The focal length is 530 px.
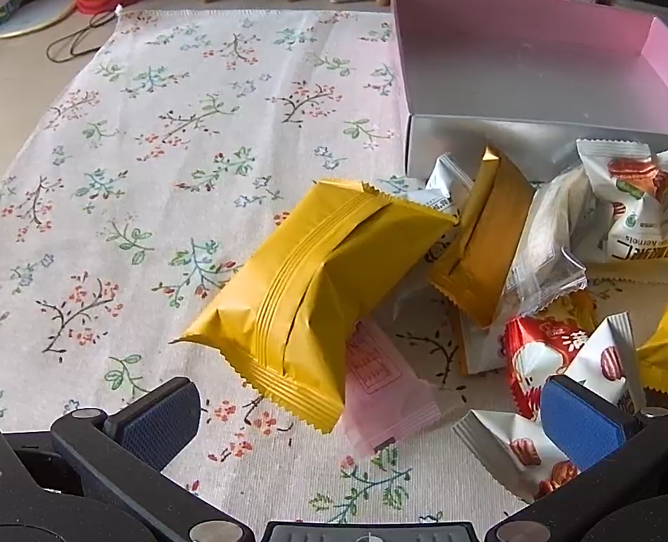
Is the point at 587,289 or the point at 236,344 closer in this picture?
the point at 236,344

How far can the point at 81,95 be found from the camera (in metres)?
0.396

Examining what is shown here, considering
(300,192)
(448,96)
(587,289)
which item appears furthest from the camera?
(448,96)

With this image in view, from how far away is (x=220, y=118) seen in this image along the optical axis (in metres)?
0.362

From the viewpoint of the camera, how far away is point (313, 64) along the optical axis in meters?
0.398

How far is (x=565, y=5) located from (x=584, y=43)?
4.3cm

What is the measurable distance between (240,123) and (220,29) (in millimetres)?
154

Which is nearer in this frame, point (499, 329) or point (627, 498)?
point (627, 498)

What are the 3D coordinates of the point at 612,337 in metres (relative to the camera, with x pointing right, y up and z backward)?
(0.105, -0.026, -0.177)

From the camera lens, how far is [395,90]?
1.224 feet

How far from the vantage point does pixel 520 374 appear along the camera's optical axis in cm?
20.3

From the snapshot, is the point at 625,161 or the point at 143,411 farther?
the point at 625,161

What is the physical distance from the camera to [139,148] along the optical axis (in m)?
0.347

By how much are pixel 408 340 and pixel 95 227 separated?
0.658 feet

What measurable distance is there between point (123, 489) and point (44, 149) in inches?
14.25

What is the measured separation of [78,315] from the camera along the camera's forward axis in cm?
26.2

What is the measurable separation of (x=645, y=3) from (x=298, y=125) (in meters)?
1.110

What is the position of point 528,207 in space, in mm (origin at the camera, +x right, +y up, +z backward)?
(103, 34, -264)

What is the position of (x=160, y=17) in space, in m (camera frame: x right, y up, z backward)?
(-0.180, 0.253, -0.465)

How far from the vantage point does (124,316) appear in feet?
0.857

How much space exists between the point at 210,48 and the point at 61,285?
258mm

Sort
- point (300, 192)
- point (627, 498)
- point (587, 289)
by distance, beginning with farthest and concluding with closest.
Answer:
point (300, 192), point (587, 289), point (627, 498)

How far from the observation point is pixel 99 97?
1.283 feet
